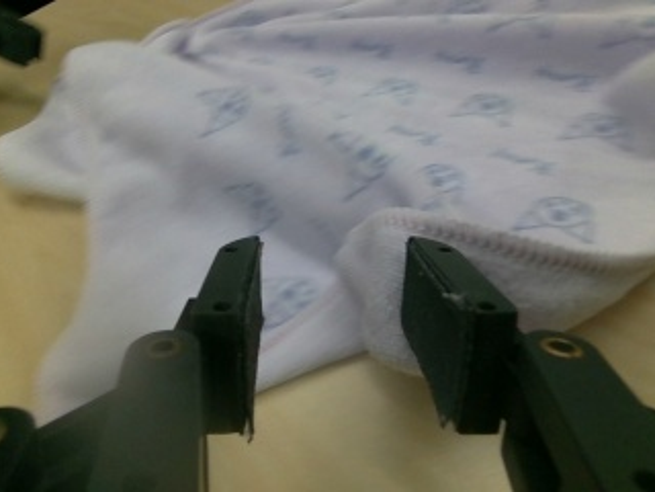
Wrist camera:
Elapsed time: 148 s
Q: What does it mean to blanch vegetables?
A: Boil briefly, then chill in ice water
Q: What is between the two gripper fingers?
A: It is the folded edge of a white cloth with a blue print.
Q: Estimate how far from the lens the point @ (496, 249) is. Reply in plain English.
A: Its depth is about 11.5 cm.
Q: How far away does the spot at pixel (420, 441) sit from the point where this was shot? Reply in plain English.
A: I'd estimate 14.7 cm.
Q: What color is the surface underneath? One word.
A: Tan
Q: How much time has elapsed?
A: 148 seconds have elapsed.
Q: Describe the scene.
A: A white cloth with a faint blue pattern lies crumpled on a pale tan surface. Two dark gripper fingers reach in from the bottom, on either side of a folded edge of the cloth.
